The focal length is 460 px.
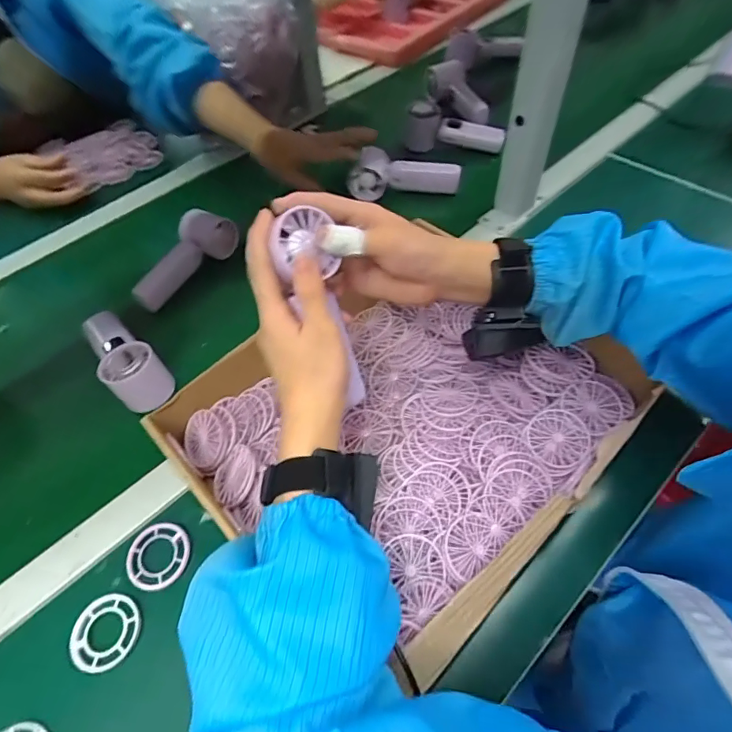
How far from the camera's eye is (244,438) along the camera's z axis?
1.408 ft

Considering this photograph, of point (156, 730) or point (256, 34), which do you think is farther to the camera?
point (256, 34)

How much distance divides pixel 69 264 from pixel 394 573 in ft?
3.03

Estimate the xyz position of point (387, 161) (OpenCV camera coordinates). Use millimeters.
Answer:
(30, -285, 636)

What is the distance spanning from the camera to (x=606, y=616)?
303 millimetres

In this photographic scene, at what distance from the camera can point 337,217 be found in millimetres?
346

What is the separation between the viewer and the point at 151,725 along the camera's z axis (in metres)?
0.33

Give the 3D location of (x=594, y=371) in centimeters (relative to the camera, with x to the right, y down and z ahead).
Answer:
(20.9, 0.5, 41.8)

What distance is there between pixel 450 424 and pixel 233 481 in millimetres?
195

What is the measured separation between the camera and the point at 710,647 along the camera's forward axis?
0.17 metres

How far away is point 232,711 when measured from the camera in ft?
0.72

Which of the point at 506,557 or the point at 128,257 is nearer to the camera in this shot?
the point at 506,557

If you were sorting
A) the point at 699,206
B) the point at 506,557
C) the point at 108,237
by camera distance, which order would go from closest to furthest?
the point at 506,557, the point at 699,206, the point at 108,237

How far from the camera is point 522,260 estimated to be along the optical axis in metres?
0.36

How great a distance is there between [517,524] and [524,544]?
1.48 inches

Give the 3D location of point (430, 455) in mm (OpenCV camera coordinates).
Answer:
(55, 77, 391)

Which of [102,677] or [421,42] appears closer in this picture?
[102,677]

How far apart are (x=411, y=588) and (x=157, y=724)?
20.9 cm

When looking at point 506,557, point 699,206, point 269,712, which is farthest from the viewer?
point 699,206

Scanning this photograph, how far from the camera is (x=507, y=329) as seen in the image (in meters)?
0.38

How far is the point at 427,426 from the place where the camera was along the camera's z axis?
0.41m

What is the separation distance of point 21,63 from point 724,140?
1074 millimetres

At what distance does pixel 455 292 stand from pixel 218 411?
0.24 metres
